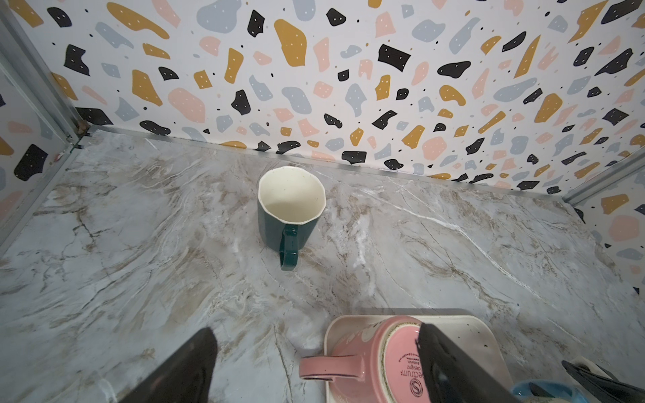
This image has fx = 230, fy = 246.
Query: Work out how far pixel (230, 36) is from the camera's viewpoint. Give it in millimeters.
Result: That's 323 mm.
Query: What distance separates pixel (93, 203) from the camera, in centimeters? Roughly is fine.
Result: Approximately 33 cm.
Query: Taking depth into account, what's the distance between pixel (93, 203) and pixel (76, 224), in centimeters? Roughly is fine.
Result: I get 3 cm.
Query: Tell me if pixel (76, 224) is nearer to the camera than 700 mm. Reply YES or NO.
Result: YES
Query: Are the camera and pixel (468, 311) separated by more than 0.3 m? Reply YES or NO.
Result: YES
